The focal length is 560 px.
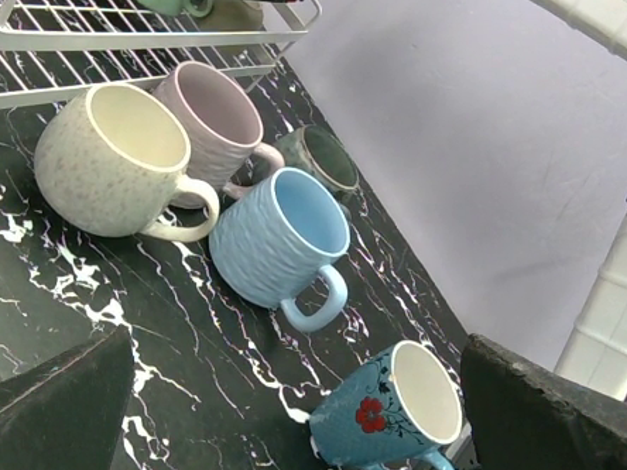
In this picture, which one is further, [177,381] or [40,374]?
[177,381]

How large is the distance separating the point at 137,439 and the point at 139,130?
0.706 ft

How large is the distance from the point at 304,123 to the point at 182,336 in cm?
43.1

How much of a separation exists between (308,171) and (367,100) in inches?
13.13

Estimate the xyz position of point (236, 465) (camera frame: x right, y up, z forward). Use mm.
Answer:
(-54, -163, 379)

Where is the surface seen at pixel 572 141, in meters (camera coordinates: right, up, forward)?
(0.318, 0.114, 0.694)

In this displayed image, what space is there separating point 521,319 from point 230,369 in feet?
1.556

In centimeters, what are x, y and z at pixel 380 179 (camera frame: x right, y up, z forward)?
(9.8, 7.9, 82.1)

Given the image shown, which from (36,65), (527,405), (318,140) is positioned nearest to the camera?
(527,405)

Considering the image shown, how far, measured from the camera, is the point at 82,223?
37.4 centimetres

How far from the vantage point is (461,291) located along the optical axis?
78.4cm

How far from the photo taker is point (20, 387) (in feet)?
0.324

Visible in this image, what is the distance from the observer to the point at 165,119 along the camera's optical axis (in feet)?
1.337

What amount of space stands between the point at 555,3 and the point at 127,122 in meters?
0.327

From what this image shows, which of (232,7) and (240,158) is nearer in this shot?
(240,158)

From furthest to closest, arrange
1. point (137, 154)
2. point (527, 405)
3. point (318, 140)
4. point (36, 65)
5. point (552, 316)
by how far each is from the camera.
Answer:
point (552, 316) → point (318, 140) → point (36, 65) → point (137, 154) → point (527, 405)

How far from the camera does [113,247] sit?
0.414 meters

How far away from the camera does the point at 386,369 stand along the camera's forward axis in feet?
1.293

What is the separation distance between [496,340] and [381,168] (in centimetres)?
29.3

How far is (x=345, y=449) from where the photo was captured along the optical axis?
420mm

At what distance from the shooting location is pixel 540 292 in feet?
2.406

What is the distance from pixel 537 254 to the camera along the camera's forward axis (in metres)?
0.728

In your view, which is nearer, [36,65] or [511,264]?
[36,65]
